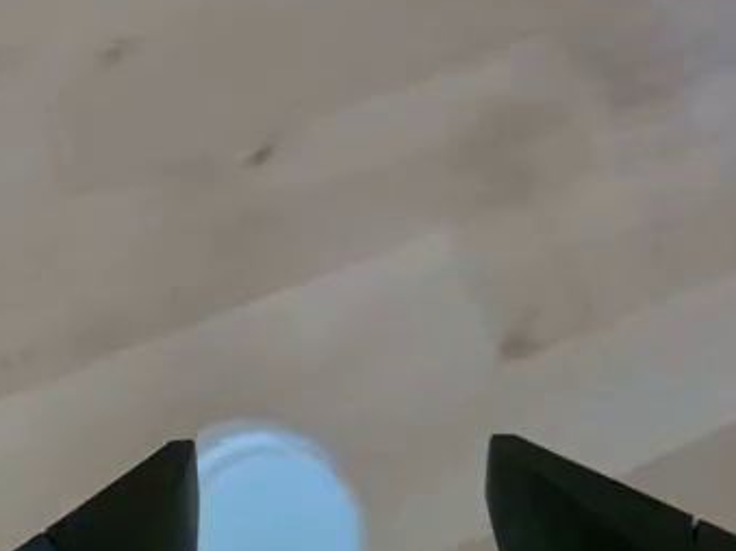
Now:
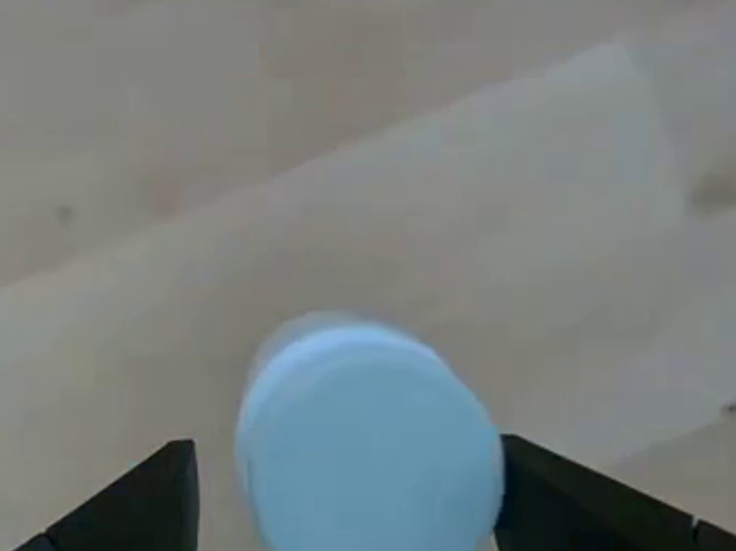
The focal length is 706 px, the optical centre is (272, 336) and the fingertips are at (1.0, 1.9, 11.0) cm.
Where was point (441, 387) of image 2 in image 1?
[329, 478]
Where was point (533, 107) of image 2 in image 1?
[383, 278]
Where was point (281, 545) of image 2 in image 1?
out of view
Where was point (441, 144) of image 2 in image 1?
[317, 304]
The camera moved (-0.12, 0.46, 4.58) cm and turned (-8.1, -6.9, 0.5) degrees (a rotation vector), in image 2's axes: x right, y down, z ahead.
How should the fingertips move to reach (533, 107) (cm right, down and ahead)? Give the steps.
In image 1: (383, 278)
Lens distortion: small
Corrected for the turn = (383, 278) rotated by (8.1, 6.9, -0.5) degrees = (475, 171)
Shift in y = 171 − 107 = 64 px
Pixels from centre = 171 − 336 = -165 px
Depth = (focal length × move down − pixels from centre × move ahead) / shift = (706 × 0.46 − (-165) × 4.58) / 64 = (324.76 − (-755.7)) / 64 = 1080.46 / 64 = 16.9 cm
Right of the camera = (x − centre x) × depth / focal length = (533 − 272) × 16.9 / 706 = 6.2 cm
Down from the camera = (y − centre y) × depth / focal length = (107 − 336) × 16.9 / 706 = -5.5 cm
Offset = (right, down, depth) − fingertips = (6.2, -5.5, 16.9) − (1.0, 1.9, 11.0) = (5.2, -7.4, 5.9) cm
Would the fingertips close on that exact spot? no
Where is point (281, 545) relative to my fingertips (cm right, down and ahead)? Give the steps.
In image 1: out of view, so can't triangulate
Depth ≈ 9.6 cm
Right of the camera = (x − centre x) × depth / focal length = (281 − 272) × 9.6 / 706 = 0.1 cm
Down from the camera = (y − centre y) × depth / focal length = (545 − 336) × 9.6 / 706 = 2.8 cm
Offset = (right, down, depth) − fingertips = (0.1, 2.8, 9.6) − (1.0, 1.9, 11.0) = (-0.9, 0.9, -1.4) cm
Would the fingertips close on that exact spot? yes
